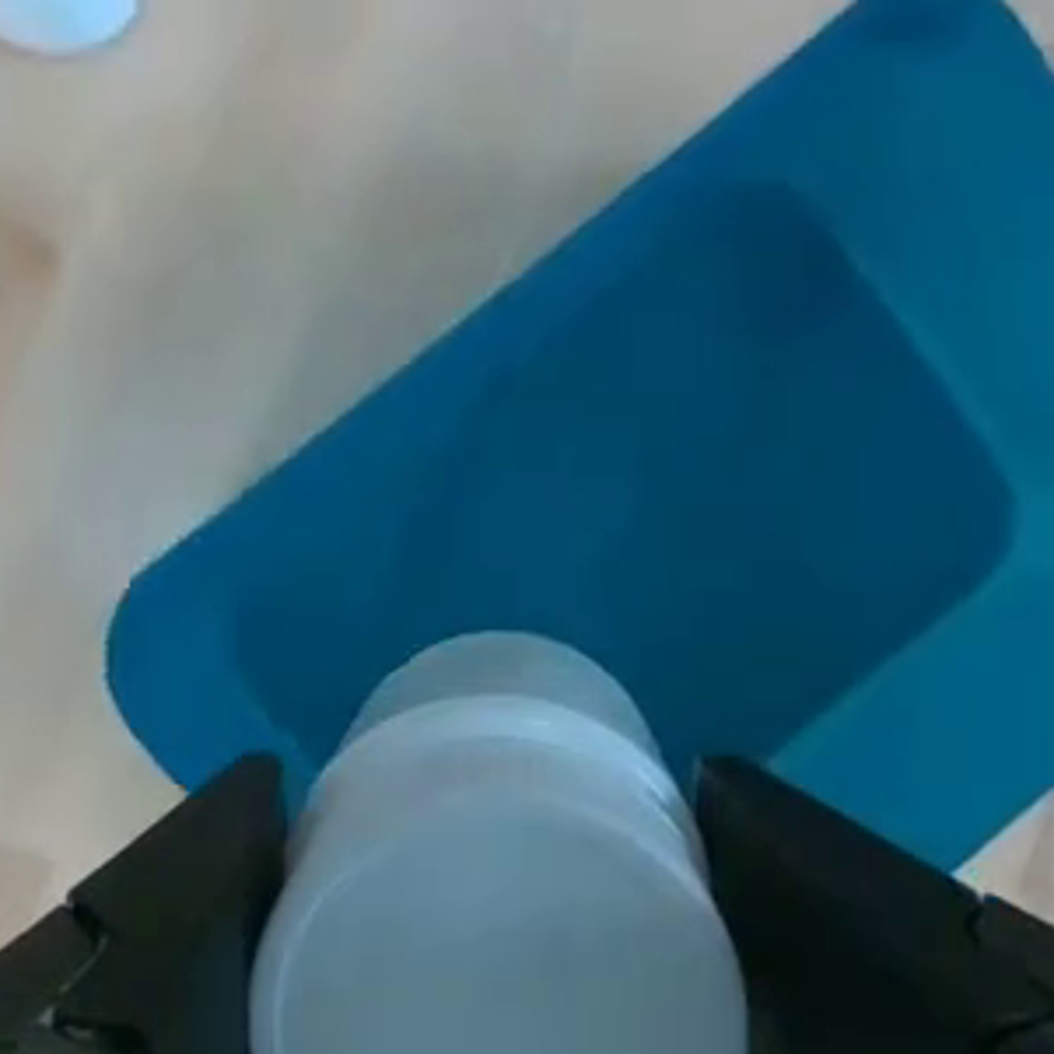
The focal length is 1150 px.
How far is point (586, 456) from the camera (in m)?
0.25
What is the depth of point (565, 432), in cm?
24.8
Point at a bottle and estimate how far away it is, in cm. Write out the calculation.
Pixel: (495, 947)
Edges: (251, 1026), (705, 883)
Apparent span = √((705 - 251)² + (1026 - 883)²) = 476 px
True span ≈ 3.3 cm
Depth = focal length · true span / apparent span = 1150 · 3.3 / 476 = 8.0 cm
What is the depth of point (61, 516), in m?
0.24
